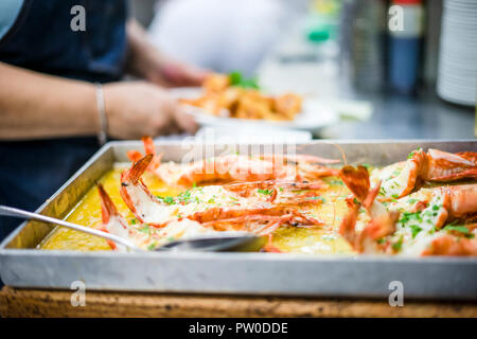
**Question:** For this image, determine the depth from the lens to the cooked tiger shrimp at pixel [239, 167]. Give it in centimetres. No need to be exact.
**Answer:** It's 69 cm away.

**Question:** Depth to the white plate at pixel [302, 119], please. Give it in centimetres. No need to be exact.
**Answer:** It's 90 cm away.

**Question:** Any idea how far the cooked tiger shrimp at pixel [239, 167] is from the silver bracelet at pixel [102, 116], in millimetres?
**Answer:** Around 261 mm.

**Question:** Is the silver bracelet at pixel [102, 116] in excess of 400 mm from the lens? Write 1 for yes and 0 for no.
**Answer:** 1

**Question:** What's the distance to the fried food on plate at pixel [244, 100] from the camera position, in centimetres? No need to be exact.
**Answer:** Its depth is about 93 cm.

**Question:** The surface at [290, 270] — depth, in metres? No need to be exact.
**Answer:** Maybe 0.54 m.

